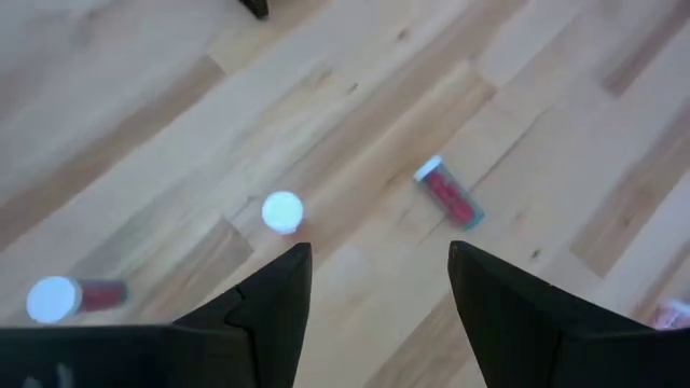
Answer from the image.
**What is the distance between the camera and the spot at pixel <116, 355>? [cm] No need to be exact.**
4

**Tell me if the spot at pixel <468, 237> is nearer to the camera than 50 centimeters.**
yes

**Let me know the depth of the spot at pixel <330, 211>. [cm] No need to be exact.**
29

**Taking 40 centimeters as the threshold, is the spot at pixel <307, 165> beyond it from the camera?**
no

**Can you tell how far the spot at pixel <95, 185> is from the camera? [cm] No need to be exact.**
28

